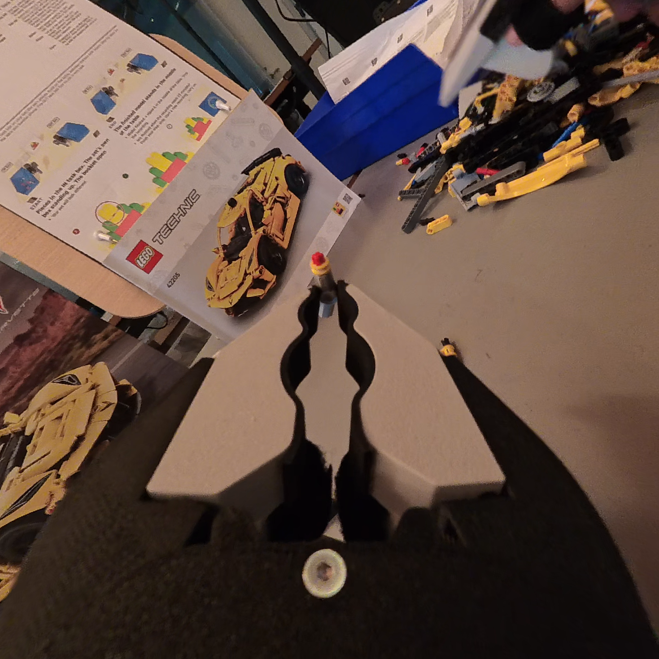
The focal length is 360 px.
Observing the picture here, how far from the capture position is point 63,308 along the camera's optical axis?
39.8 centimetres

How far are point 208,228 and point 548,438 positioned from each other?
0.37 m

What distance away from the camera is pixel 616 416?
0.15m

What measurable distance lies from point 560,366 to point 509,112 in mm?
236

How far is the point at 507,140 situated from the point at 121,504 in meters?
0.34

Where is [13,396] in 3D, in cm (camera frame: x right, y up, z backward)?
(-31.6, -6.5, -36.8)

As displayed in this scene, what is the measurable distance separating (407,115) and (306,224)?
191 mm

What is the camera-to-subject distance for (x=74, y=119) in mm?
422

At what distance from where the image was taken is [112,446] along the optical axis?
73mm

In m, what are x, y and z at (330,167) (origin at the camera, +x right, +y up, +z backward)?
(0.003, 0.274, -0.596)

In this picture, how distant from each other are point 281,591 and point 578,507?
0.166 ft

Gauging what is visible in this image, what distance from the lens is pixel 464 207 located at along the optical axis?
0.31 meters

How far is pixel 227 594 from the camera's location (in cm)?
4.9

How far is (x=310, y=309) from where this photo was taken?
0.399 ft

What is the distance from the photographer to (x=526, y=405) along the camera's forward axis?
0.594 feet

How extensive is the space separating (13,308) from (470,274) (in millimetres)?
442

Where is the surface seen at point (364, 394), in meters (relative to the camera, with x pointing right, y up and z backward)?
(0.008, -0.015, -0.084)

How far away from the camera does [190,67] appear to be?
0.47 metres
